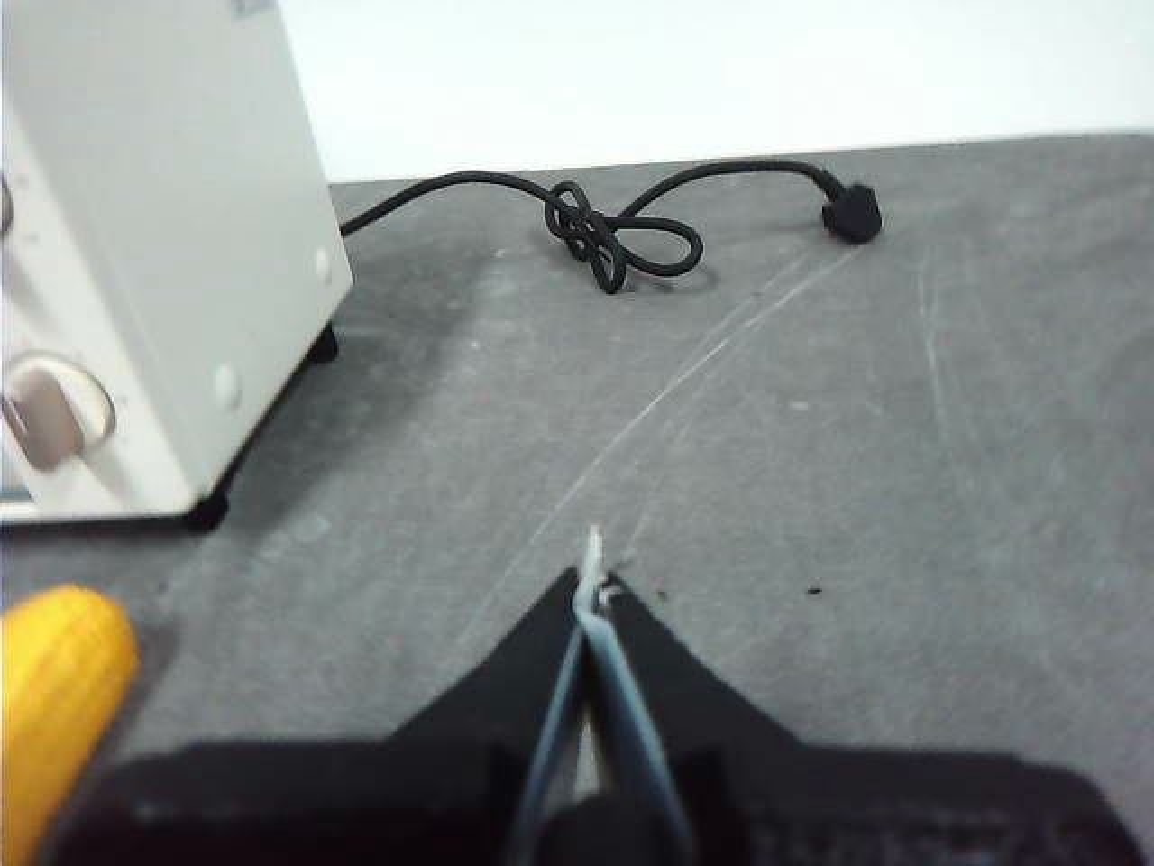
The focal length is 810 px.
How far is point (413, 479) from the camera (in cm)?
35.7
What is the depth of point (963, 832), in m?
0.053
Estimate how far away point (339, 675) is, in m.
0.271
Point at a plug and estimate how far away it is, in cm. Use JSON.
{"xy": [851, 217], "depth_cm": 50.6}
